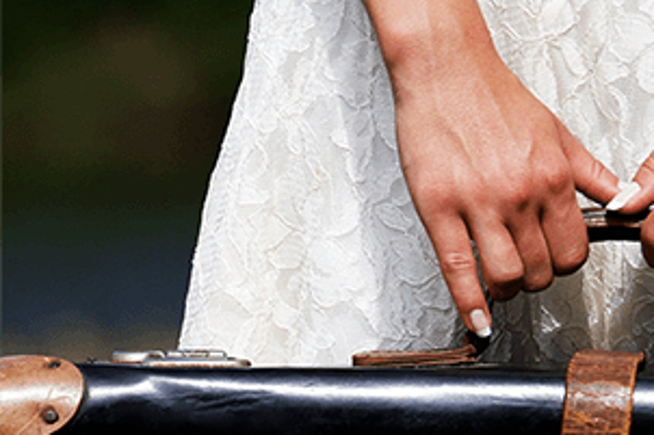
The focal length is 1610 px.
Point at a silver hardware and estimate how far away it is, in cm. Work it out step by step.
Location: (178, 358)
Endpoints: (111, 358), (247, 360)
Size in pixels = √((247 − 111)² + (360 − 358)²) = 136 px
True size ≈ 7.2 cm
Depth = focal length × true size / size in pixels = 1610 × 7.2 / 136 = 85.2 cm
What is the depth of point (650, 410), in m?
0.773
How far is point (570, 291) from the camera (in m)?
0.920
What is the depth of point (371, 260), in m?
0.918
